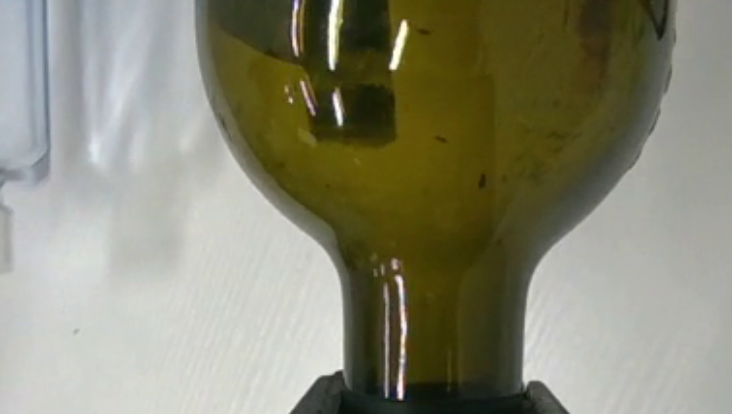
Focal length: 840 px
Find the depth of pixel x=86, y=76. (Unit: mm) about 379 mm
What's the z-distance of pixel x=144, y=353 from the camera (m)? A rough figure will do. about 0.35 m
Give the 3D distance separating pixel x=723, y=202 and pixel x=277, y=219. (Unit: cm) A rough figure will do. about 16 cm
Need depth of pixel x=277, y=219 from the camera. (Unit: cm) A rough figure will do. about 33 cm
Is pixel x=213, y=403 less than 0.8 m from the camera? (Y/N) Y
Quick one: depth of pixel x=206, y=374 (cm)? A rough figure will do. about 33 cm
